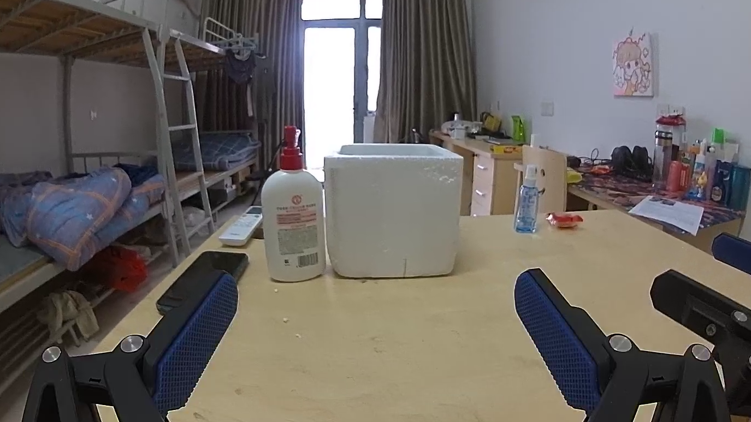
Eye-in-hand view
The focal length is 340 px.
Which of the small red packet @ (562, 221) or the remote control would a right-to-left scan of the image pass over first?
the small red packet

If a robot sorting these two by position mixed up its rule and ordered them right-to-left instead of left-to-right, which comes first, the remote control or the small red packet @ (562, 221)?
the small red packet

